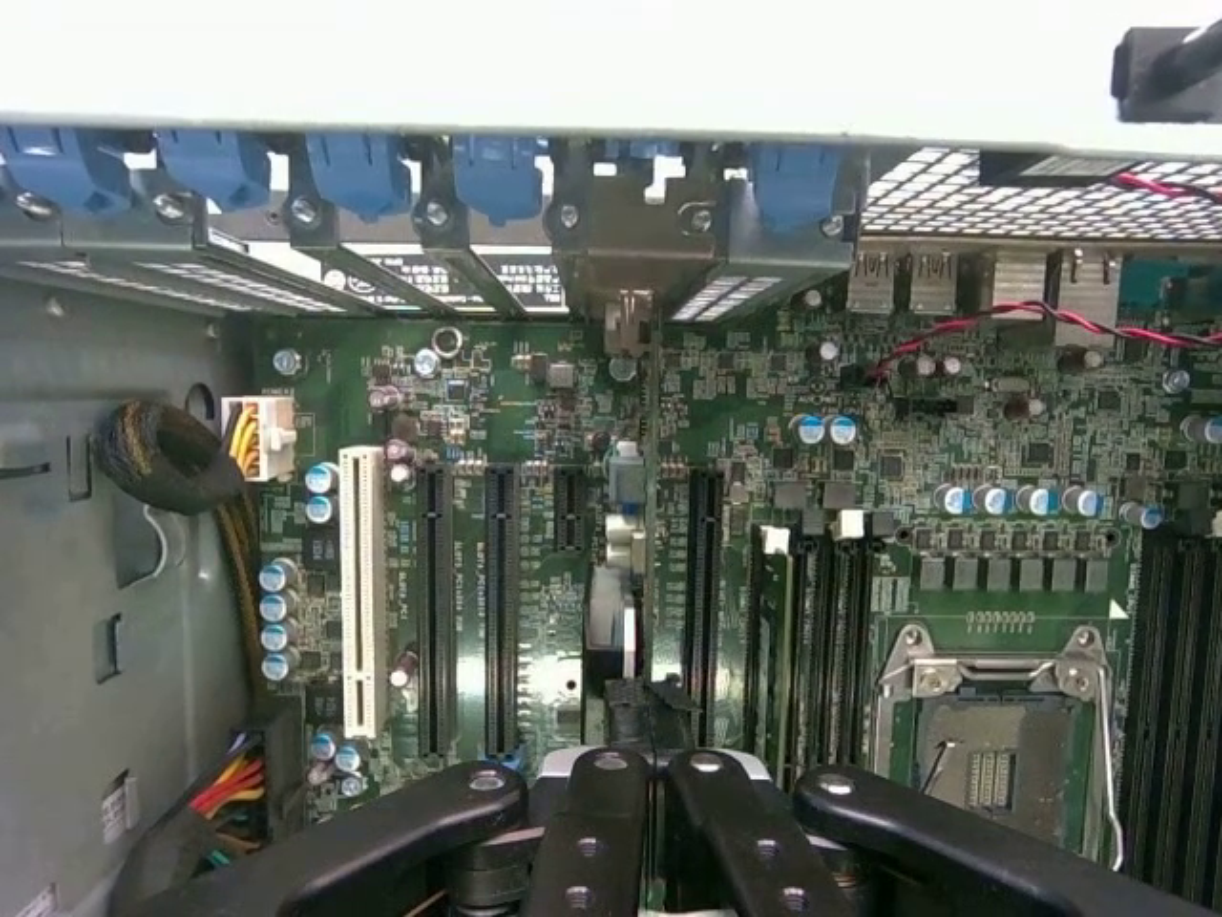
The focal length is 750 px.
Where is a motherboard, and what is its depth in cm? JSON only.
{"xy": [881, 568], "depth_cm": 23.3}
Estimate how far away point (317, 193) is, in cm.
11.3
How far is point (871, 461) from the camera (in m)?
0.230
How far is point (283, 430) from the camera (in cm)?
21.5
